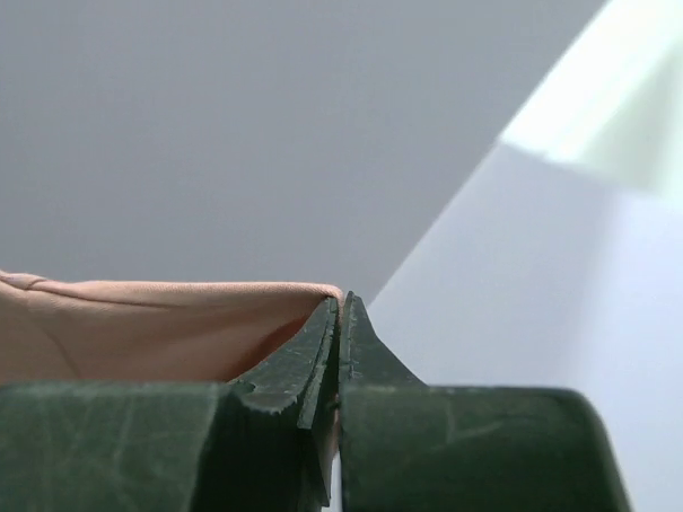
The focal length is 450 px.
| camera depth of the spot at 402,226 (cm) | 70.9 |
| camera distance the spot at 379,248 minus the spot at 212,64 (cm) | 14.6 |
| depth of the spot at 215,79 (cm) | 58.4 |
